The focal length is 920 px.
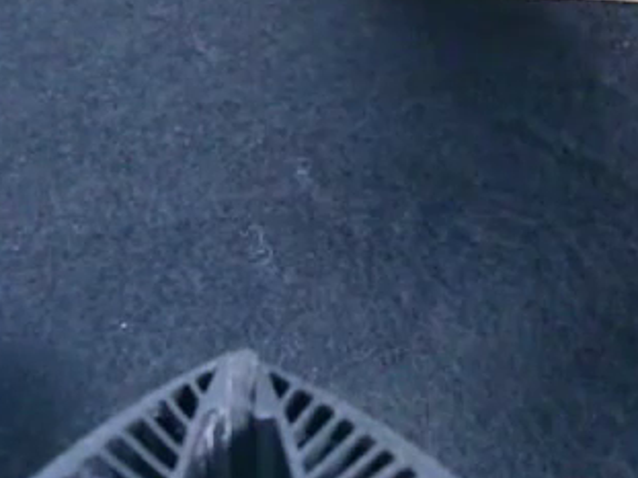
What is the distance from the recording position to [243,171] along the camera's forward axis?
0.783 feet

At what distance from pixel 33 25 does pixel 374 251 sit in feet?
0.374

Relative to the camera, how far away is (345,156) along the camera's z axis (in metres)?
0.243

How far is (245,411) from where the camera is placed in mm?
121

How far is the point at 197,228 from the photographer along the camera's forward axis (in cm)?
23.0

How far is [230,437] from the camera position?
120 mm

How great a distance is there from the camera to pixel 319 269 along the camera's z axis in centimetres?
22.8

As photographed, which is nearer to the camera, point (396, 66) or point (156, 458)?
point (156, 458)

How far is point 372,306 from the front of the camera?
0.738ft

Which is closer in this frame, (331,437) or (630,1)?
(331,437)

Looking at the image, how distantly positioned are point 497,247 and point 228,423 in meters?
0.132

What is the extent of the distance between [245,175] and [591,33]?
11.5cm

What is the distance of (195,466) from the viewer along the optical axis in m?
0.110

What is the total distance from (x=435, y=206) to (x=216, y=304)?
0.062m

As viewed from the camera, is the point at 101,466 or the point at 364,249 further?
the point at 364,249

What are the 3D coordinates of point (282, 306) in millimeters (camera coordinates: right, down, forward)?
(-9, 16, 223)

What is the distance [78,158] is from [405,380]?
0.326ft

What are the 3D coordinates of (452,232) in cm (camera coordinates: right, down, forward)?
(3.4, -0.2, 23.6)

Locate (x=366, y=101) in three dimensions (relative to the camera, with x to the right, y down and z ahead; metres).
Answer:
(0.013, -0.038, 0.253)

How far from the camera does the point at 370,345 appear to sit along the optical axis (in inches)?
8.70
